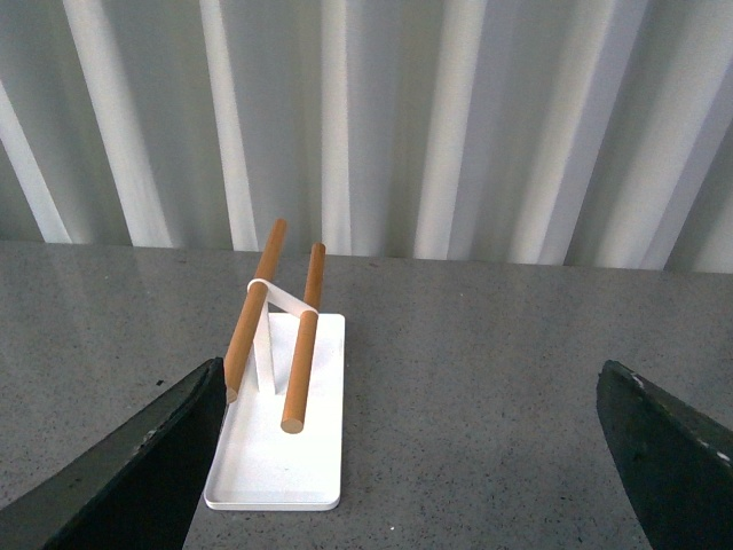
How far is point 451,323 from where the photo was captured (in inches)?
22.41

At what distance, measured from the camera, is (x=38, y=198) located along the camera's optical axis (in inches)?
25.96

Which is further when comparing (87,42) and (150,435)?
(87,42)

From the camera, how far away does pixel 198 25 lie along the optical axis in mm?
547

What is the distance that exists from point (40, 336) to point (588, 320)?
2.172 ft

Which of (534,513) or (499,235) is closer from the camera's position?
(534,513)

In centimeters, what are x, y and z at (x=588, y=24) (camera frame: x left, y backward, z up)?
(-26.0, -52.9, 30.1)

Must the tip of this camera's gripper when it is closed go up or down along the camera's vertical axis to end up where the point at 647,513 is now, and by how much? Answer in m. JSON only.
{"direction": "down", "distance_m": 0.022}

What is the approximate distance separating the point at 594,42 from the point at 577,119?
88mm

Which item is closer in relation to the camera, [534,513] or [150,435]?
[150,435]

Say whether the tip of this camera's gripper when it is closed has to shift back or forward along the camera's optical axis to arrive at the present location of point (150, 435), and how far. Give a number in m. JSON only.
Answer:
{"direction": "back", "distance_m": 0.029}

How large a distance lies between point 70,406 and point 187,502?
43.2 cm

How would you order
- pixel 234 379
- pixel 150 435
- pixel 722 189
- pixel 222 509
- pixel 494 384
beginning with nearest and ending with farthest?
pixel 150 435 < pixel 234 379 < pixel 222 509 < pixel 494 384 < pixel 722 189

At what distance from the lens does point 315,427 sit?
16.45 inches

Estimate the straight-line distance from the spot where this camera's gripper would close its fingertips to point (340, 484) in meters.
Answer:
0.308

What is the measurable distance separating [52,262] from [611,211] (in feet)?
2.704

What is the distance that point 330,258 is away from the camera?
2.288 feet

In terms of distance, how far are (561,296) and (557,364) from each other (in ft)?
0.518

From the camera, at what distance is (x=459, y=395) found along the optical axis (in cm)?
46.4

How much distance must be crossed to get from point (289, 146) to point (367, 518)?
1.588 ft

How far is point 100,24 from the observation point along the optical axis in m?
0.525

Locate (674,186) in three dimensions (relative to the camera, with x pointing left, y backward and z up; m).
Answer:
(-0.425, -0.625, 0.132)

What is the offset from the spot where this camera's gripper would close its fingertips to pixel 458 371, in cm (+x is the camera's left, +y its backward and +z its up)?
(-9.1, -39.3, -7.6)

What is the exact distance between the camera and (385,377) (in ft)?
1.577

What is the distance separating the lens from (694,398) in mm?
479

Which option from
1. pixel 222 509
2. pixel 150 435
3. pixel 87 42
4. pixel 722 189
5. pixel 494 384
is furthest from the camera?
pixel 722 189

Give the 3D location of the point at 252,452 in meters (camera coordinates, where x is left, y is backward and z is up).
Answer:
(0.098, -0.393, -0.147)
